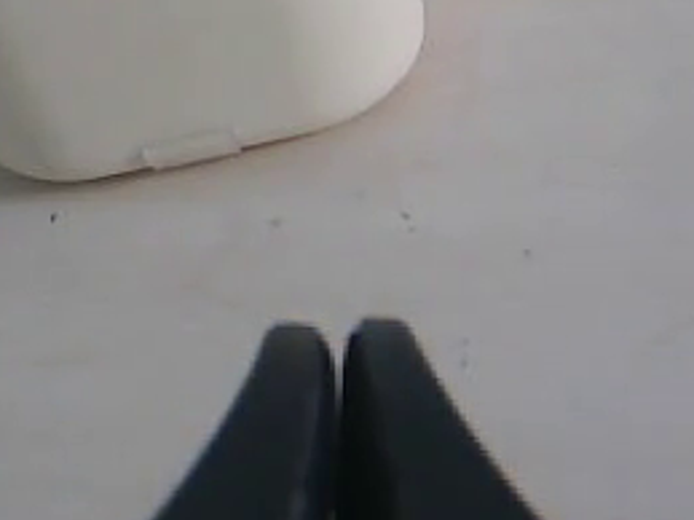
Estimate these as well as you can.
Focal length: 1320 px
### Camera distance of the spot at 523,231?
37.5 centimeters

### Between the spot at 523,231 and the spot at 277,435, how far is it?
28.5 centimeters

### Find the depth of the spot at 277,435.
9.6 centimeters

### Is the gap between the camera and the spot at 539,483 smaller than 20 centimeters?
no

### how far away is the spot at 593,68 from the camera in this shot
42.1 centimeters

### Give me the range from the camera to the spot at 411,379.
10.8 centimeters

